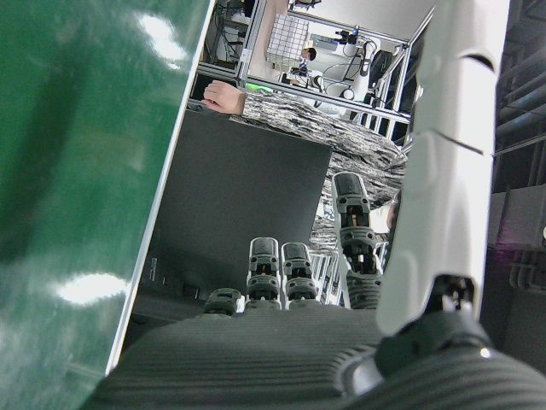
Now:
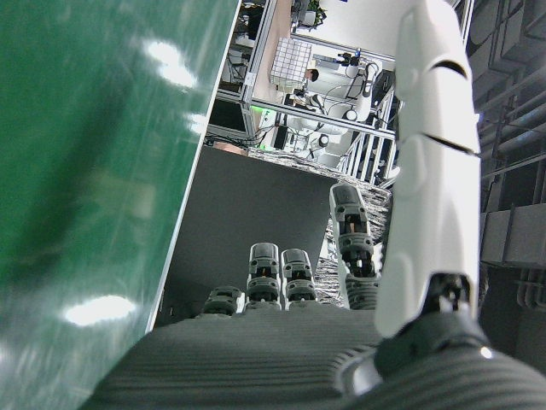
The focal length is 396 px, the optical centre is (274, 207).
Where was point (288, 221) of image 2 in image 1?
[281, 189]
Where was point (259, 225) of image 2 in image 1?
[251, 193]
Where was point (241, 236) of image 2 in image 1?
[233, 204]
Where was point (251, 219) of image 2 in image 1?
[243, 187]
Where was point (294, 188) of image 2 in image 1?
[287, 155]
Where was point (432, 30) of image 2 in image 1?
moved
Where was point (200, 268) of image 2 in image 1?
[191, 237]
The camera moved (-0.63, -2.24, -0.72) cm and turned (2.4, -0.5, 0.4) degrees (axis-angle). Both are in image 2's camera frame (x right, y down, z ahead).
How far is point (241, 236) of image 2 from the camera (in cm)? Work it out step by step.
In image 1: (233, 204)
Lens distortion: small
Corrected for the turn = (233, 204) rotated by (-2.4, 0.5, -0.4) degrees = (237, 221)
Shift in y = 221 - 236 = -15 px
Pixels from centre = 221 - 207 = 14 px
Depth = (focal length * move down - pixels from centre * move ahead) / shift = (396 * (-2.24) - 14 * (-0.72)) / (-15) = (-887.04 - (-10.08)) / (-15) = -876.96 / (-15) = 58.5 cm
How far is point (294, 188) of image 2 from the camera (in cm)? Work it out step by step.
In image 1: (287, 155)
Lens distortion: small
Corrected for the turn = (287, 155) rotated by (-2.4, 0.5, -0.4) degrees = (290, 172)
Shift in y = 172 - 188 = -16 px
Pixels from centre = 172 - 207 = -35 px
Depth = (focal length * move down - pixels from centre * move ahead) / shift = (396 * (-2.24) - (-35) * (-0.72)) / (-16) = (-887.04 - 25.2) / (-16) = -912.24 / (-16) = 57.0 cm
